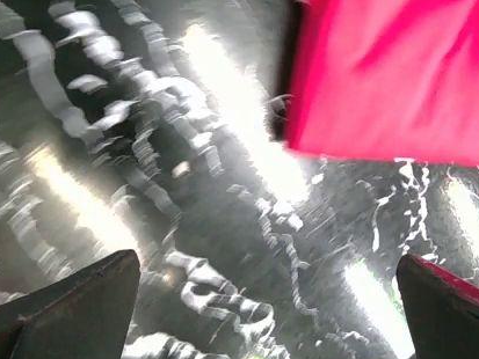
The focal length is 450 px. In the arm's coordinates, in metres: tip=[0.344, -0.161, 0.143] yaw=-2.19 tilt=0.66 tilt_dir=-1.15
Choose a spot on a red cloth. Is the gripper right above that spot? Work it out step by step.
Red cloth: pixel (430, 46)
Spot straight below the gripper: (187, 173)
Offset right in the image ≈ 0.135 m
Offset up in the image ≈ 0.073 m
Image right, in the arm's axes = (cos(yaw), sin(yaw)) = (cos(-2.19), sin(-2.19)) = (-0.580, -0.814)
Image up, in the arm's axes = (-sin(yaw), cos(yaw)) = (0.814, -0.580)
Move = offset right * image right + offset up * image up = 0.135 * (-0.580, -0.814) + 0.073 * (0.814, -0.580) = (-0.019, -0.152) m
Target = tip + move = (0.344, -0.161) + (-0.019, -0.152) = (0.325, -0.313) m
Distance to move = sqrt((-0.019)^2 + (-0.152)^2) = 0.153 m
Lined up (within 0.02 m)? 0.153 >= 0.02, so no
